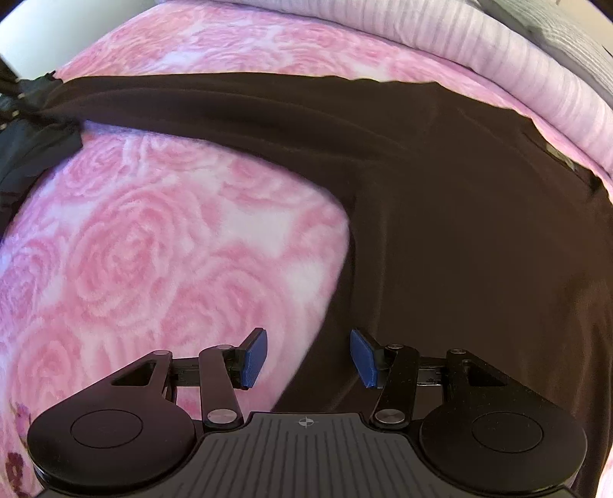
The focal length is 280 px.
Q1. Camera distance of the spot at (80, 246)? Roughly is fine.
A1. 199 mm

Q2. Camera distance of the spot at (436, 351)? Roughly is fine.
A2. 168 mm

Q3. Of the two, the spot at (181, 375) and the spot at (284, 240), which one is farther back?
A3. the spot at (284, 240)

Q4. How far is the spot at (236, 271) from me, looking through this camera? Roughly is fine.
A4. 196 mm

